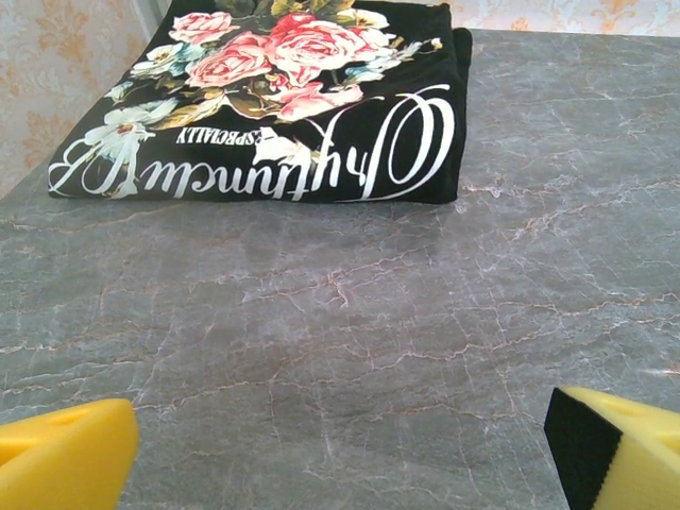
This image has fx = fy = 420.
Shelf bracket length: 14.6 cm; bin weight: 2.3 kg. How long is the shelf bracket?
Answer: 14.6 cm
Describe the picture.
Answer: A folded black garment with printed flowers and white lettering lies on a gray, veined surface, with yellow gripper fingers at the bottom corners and patterned wallpaper behind.
depth of the black t-shirt seen at 277,112
A rough figure will do.
Answer: Estimated at 24 cm.
Point 281,256 is how far from the camera? A rough figure will do.
Answer: It's roughly 22 cm from the lens.
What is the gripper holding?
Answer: Nothing.
Do you think point 630,436 or point 342,186 is closer to the camera?
Answer: Point 630,436 is closer.
Along the viewing direction, how far away is point 551,36? A rough figure will do.
Answer: That's 35 cm.
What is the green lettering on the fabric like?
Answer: The lettering is white, not green; it's mostly ornate script.
